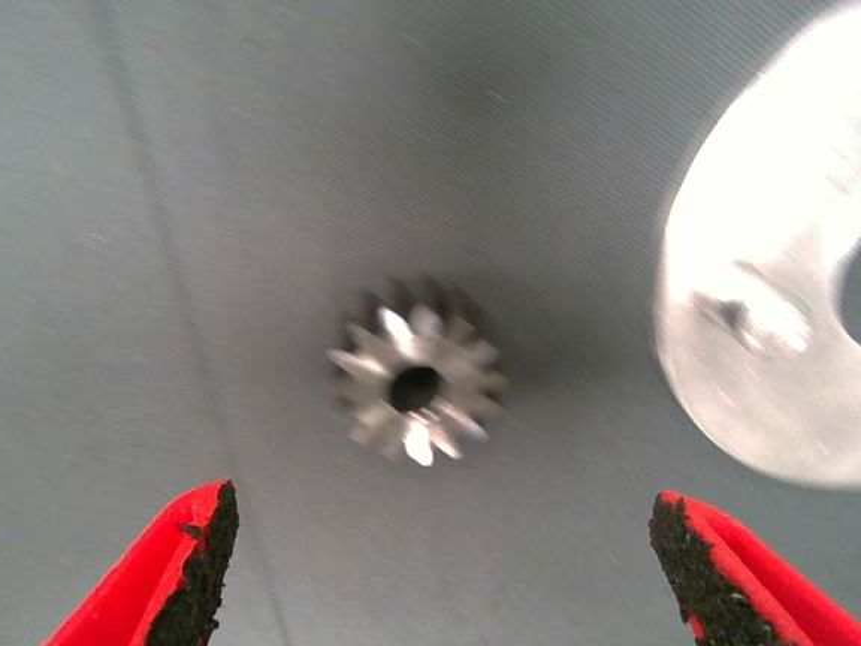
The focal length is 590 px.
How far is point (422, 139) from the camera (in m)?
0.140
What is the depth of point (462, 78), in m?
0.133
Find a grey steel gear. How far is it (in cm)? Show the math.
Location: (420, 382)
Edges: (398, 302), (440, 451)
Size in pixels = √((440 − 398)² + (451 − 302)²) = 155 px
True size ≈ 4.1 cm
Distance from the camera = focal length × true size / size in pixels = 590 × 4.1 / 155 = 15.6 cm
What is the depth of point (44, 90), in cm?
13.5
